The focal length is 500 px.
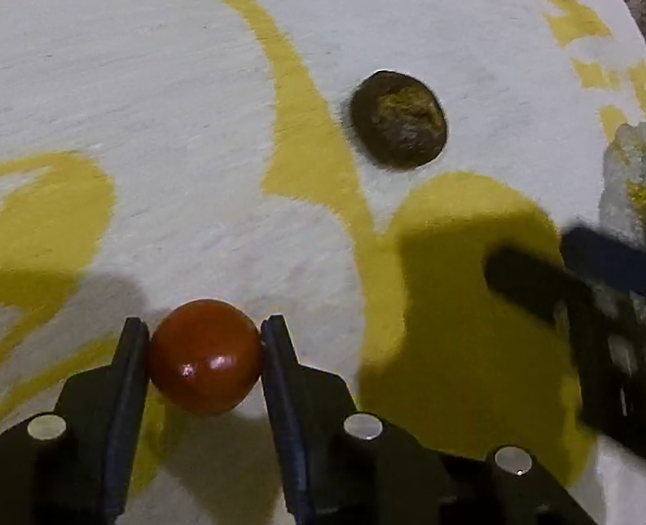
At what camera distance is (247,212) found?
0.17 meters

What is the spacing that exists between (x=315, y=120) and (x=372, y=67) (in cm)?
4.3

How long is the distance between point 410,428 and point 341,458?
10.8 centimetres

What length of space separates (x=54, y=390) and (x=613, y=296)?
0.16 meters

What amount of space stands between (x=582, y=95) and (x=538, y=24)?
0.05 meters

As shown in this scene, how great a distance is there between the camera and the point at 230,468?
5.85 inches

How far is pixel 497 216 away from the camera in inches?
8.46

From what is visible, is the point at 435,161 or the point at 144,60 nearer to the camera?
the point at 144,60

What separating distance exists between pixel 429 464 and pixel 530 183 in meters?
0.19

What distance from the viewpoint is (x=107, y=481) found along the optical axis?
0.07 metres

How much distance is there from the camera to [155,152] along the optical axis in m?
0.16

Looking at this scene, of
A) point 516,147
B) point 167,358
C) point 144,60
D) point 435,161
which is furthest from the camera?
point 516,147

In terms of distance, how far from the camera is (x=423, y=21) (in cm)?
22.7

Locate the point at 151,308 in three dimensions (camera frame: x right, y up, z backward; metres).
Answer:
(-0.053, -0.015, -0.150)

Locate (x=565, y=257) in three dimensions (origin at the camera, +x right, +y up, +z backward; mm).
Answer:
(101, -1, -189)

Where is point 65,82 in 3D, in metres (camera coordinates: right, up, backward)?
(-0.089, 0.063, -0.151)

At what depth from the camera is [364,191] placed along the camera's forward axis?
191 millimetres

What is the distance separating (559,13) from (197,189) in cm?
26.6

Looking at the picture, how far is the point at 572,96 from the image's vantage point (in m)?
0.26

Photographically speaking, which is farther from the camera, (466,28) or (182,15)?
(466,28)

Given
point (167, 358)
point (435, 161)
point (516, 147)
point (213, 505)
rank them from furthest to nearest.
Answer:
1. point (516, 147)
2. point (435, 161)
3. point (213, 505)
4. point (167, 358)

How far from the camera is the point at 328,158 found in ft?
0.62
